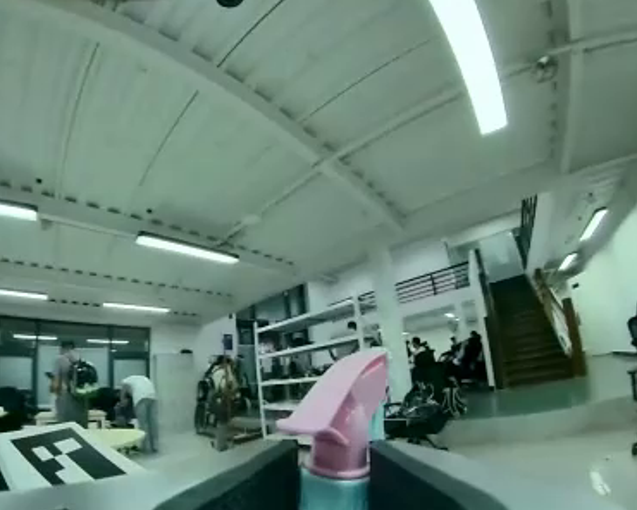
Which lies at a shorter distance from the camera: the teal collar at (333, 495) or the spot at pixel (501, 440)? The teal collar at (333, 495).
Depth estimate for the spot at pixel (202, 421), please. 3.66 meters.
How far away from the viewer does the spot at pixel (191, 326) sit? 4.59 meters.
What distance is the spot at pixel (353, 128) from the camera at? 2.12 meters.
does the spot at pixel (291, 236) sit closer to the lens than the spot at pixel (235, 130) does No.
